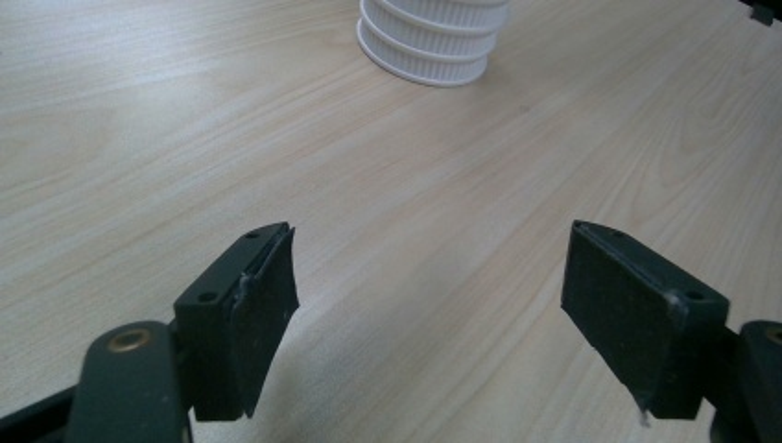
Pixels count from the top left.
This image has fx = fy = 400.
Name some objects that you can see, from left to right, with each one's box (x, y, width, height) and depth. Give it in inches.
white ribbed plastic basket: [358, 18, 129, 69]; 8.1 in
white ribbed plastic basket: [361, 0, 135, 59]; 7.6 in

